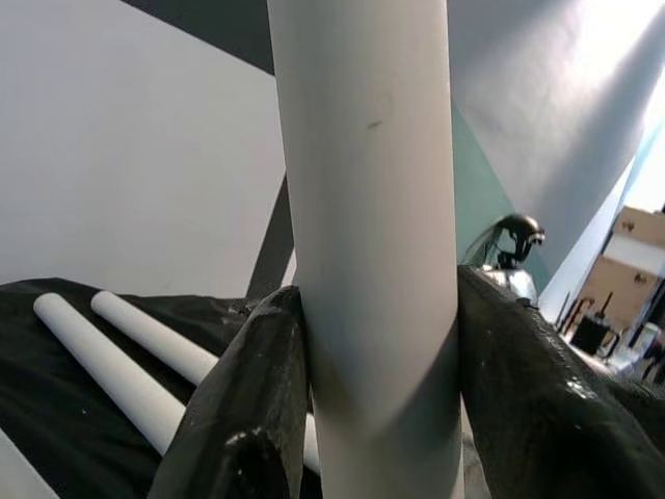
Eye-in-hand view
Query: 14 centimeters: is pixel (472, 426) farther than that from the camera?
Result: No
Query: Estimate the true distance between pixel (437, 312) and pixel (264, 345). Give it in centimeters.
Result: 3 centimeters
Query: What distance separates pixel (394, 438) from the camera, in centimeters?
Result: 8 centimeters
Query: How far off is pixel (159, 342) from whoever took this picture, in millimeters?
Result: 412 millimeters
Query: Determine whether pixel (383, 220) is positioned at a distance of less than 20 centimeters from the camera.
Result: Yes
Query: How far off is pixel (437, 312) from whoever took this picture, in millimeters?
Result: 76 millimeters
